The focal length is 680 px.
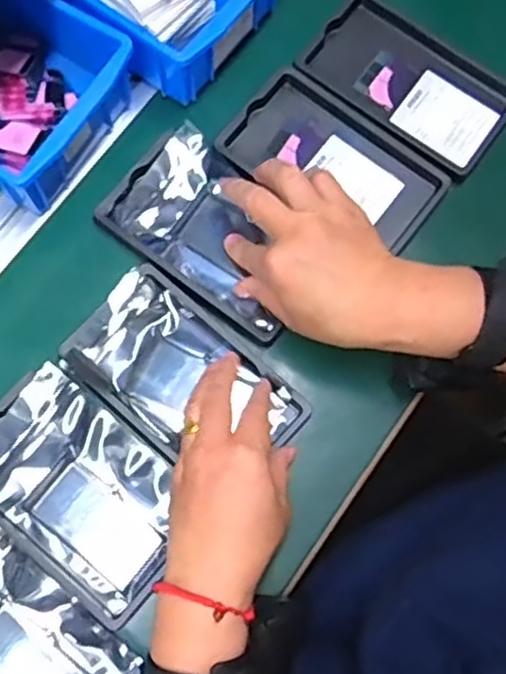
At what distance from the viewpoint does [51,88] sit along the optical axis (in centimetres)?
52.0

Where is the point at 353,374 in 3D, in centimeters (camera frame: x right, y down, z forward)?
(7.2, 2.7, 49.1)

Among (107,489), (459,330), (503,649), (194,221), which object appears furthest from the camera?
(194,221)

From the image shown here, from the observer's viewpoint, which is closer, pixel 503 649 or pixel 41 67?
pixel 503 649

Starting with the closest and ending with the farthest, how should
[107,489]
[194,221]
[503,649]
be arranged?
1. [503,649]
2. [107,489]
3. [194,221]

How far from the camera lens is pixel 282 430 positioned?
1.553 ft

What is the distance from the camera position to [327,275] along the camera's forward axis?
41.6cm

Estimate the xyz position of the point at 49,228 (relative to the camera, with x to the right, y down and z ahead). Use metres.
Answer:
(-0.154, -0.082, 0.516)

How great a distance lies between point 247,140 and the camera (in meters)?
0.528

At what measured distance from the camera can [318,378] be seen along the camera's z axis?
19.46 inches

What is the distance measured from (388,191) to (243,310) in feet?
0.499

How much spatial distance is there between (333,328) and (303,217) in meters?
0.072

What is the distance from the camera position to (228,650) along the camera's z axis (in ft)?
1.190

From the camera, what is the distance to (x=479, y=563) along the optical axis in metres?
0.299

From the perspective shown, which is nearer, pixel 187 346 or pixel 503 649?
pixel 503 649

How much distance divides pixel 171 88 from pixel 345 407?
10.65 inches

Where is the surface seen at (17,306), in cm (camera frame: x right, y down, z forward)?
(-17.5, -2.2, 50.4)

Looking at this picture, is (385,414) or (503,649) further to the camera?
(385,414)

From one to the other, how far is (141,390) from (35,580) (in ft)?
0.462

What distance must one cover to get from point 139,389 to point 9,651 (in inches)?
7.38

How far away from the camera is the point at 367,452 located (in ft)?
1.568

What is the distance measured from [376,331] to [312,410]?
0.095m

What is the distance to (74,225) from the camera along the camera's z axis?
0.515 meters
